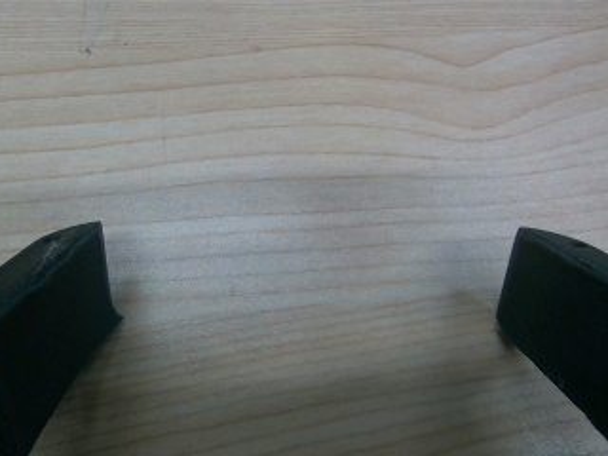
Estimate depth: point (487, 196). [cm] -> About 11.7 centimeters from the camera.
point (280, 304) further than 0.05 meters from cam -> yes
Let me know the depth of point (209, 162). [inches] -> Looks like 4.5 inches.
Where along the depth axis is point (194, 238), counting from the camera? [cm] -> Roughly 10.3 centimeters.
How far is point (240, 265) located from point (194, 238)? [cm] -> Roughly 1.4 centimeters.
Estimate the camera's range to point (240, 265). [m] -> Looks like 0.102 meters.
